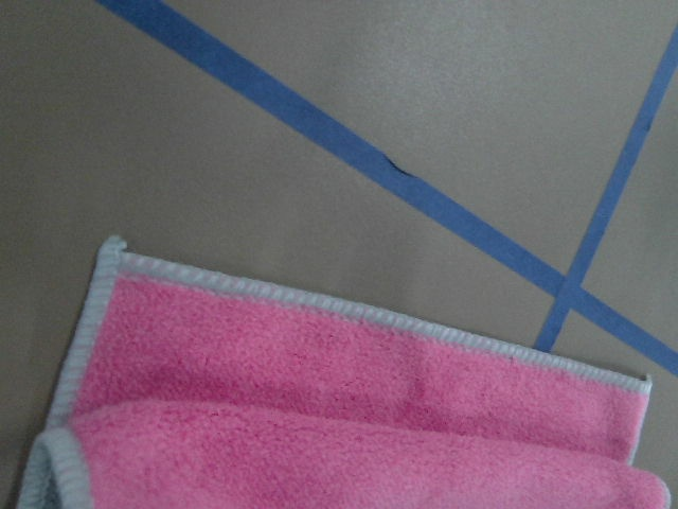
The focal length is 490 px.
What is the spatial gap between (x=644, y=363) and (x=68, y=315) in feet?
0.80

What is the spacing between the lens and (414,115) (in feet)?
0.57

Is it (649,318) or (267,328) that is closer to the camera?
(267,328)

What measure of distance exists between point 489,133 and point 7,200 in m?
0.16

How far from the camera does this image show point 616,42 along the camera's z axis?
0.675 feet

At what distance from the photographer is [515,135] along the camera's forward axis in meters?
0.19

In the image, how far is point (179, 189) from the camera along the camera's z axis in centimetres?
14.7

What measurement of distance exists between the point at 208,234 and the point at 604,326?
0.18m

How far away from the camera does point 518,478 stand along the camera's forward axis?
18.4 cm

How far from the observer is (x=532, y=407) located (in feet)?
0.67

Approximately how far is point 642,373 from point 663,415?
0.099 ft

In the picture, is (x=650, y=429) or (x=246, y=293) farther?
(x=650, y=429)

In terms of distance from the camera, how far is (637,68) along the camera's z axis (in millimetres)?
212

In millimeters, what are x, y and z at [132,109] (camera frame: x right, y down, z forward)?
(-59, -42, 140)

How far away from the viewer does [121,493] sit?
0.12 meters

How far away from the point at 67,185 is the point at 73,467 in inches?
2.90

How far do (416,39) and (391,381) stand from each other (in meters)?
0.12

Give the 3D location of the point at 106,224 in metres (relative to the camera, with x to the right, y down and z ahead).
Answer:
(-0.066, -0.009, 0.140)

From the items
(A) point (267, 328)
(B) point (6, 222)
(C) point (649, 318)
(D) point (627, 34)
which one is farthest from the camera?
(C) point (649, 318)

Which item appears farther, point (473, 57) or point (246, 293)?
point (473, 57)

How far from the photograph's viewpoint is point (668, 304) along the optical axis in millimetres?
237

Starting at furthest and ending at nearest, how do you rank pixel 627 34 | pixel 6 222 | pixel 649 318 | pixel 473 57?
pixel 649 318 > pixel 627 34 > pixel 473 57 > pixel 6 222

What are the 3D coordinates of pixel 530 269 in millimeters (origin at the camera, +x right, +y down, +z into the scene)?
(78, 5, 201)
